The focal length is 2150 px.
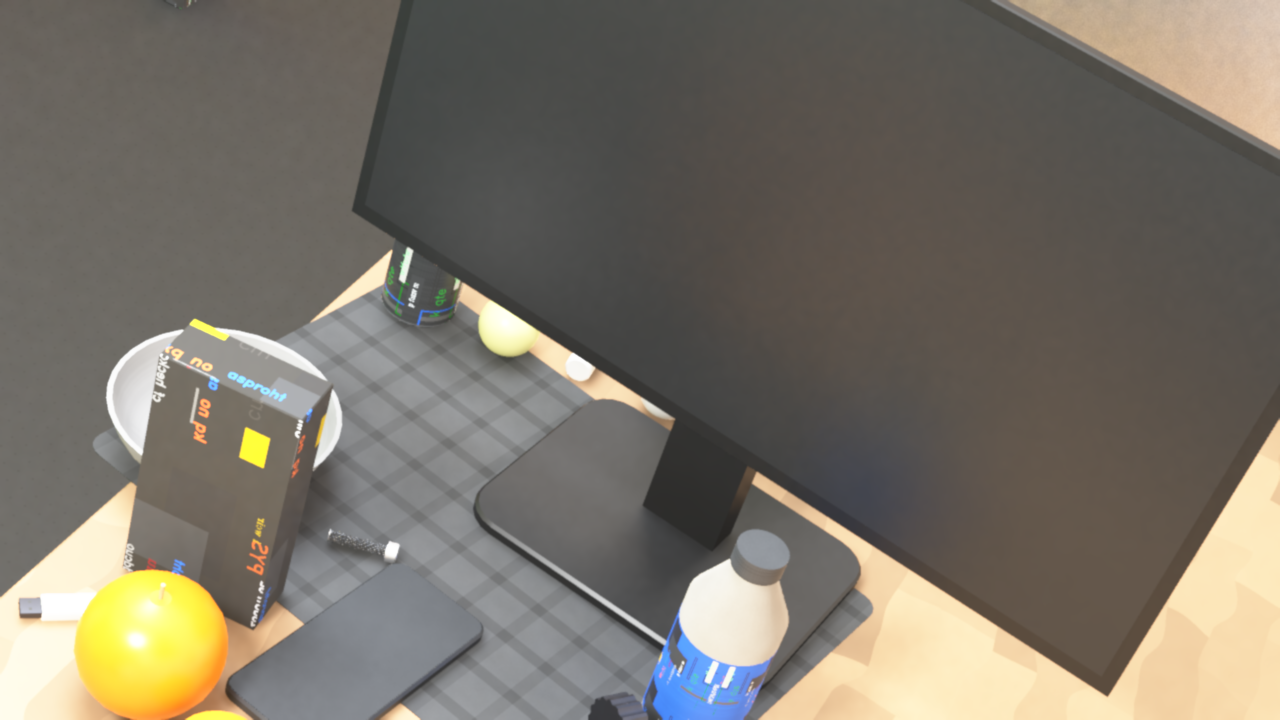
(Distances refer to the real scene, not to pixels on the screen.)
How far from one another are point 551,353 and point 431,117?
9.20 inches

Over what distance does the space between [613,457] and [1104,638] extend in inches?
13.90

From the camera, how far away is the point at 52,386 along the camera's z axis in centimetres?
269.6

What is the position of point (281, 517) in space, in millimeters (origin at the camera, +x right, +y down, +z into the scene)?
(-196, 86, 1176)

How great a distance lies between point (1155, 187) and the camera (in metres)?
1.09

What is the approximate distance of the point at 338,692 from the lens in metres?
1.20

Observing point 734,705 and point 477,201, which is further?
point 477,201

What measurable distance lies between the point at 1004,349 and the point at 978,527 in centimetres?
11.9

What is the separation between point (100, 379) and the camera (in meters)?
2.73

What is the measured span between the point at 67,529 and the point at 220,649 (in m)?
1.45

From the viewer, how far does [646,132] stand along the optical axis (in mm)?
1243

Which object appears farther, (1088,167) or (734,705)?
(734,705)

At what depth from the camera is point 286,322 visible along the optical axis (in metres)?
2.91

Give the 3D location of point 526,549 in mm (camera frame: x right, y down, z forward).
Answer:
(-70, 117, 1328)

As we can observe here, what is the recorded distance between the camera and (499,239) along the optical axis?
1339 mm

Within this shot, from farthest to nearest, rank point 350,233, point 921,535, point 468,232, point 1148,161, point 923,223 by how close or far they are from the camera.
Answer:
point 350,233 → point 468,232 → point 921,535 → point 923,223 → point 1148,161

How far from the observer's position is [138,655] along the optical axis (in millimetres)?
1115
